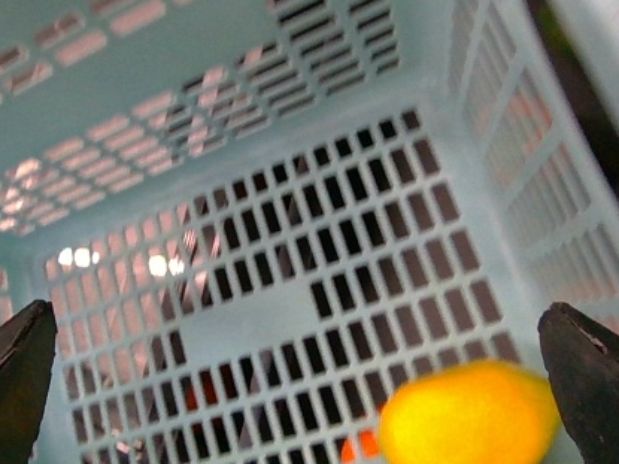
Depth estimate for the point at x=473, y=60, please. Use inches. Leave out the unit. 9.9
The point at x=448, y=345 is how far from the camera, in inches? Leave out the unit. 12.9
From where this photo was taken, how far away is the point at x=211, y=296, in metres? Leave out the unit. 0.364
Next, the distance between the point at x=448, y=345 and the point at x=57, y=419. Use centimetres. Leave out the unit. 24.6
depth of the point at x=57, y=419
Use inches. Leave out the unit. 14.7
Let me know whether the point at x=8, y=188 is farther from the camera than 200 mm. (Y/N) Y
